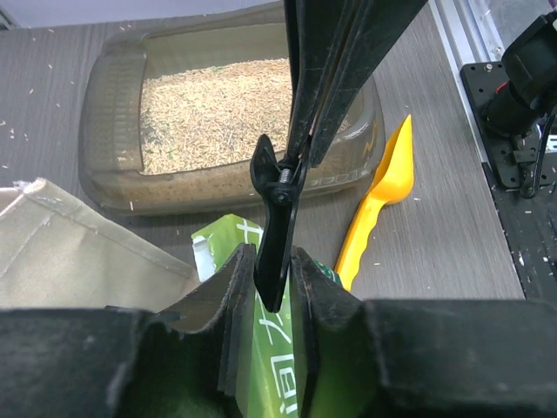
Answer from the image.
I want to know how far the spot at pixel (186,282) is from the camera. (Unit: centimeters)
Around 38.1cm.
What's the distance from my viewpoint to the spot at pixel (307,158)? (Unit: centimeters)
About 13.8cm.
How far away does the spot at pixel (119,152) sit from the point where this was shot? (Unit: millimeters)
Somewhere near 378mm.
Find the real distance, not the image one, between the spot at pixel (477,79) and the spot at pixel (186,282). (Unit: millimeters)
Around 484mm, point to point.
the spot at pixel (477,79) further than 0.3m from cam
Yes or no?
yes
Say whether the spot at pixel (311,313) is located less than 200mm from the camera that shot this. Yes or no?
yes
